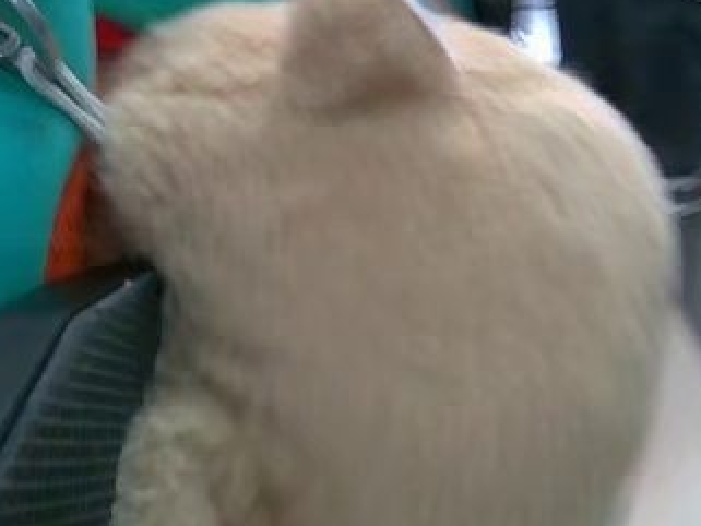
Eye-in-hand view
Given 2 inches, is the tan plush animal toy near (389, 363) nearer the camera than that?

no

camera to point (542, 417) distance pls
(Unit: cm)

9.2 centimetres

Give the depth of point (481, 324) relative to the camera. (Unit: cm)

9.2 centimetres

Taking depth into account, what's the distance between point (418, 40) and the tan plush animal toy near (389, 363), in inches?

1.3 inches

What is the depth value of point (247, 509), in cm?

9.4 centimetres

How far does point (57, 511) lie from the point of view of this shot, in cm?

7.2 centimetres

